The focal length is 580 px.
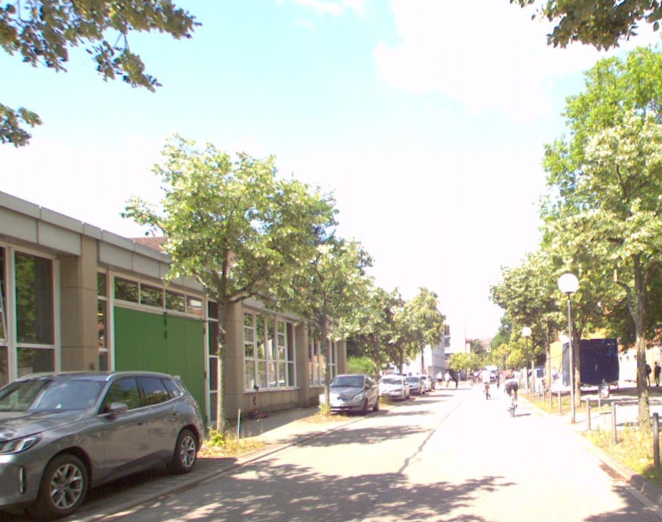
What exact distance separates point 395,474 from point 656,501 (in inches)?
159

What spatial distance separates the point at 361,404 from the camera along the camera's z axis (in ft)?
70.9

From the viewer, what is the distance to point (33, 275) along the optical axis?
14.6m

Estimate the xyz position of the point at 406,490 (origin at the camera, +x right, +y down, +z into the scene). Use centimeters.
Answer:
(95, 290, 713)

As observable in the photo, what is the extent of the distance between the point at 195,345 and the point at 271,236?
7.82 meters

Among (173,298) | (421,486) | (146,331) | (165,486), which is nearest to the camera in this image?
(421,486)

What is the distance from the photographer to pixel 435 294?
53084mm

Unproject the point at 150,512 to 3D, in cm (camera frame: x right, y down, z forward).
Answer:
(-207, 295, 717)

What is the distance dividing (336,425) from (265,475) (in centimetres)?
890

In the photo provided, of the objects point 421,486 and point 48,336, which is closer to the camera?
point 421,486

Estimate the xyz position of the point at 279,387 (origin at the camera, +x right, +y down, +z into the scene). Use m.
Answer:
(-2.08, 5.41, 25.88)

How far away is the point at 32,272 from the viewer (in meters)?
14.5

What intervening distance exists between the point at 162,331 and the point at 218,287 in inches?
218

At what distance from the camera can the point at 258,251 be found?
12.0 meters

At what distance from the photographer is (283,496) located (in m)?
7.49

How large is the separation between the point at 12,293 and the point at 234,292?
4.06 m

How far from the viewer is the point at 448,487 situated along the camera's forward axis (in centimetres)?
722

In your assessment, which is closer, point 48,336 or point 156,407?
point 156,407

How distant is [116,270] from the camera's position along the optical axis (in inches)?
612

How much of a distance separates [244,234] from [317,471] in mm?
4962

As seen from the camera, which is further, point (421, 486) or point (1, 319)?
point (1, 319)

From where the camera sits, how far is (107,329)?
50.8ft

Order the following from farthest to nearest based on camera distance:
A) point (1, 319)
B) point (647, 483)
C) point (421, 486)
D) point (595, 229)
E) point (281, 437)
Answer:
1. point (281, 437)
2. point (1, 319)
3. point (595, 229)
4. point (421, 486)
5. point (647, 483)
